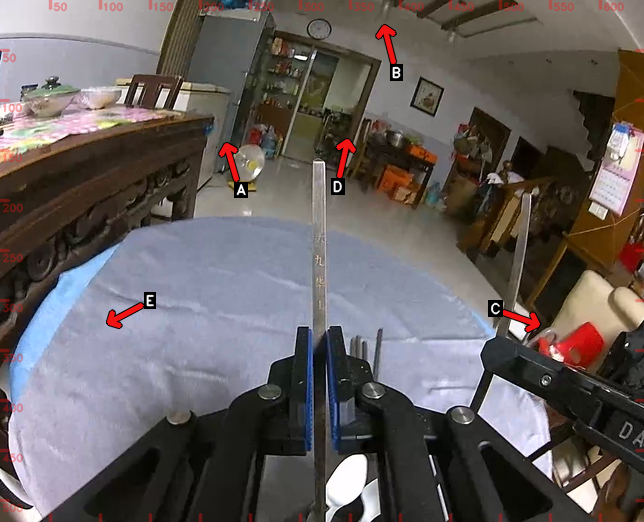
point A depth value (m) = 2.6
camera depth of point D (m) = 4.5
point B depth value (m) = 3.4
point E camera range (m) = 0.3
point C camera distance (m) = 1.6
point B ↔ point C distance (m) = 4.5
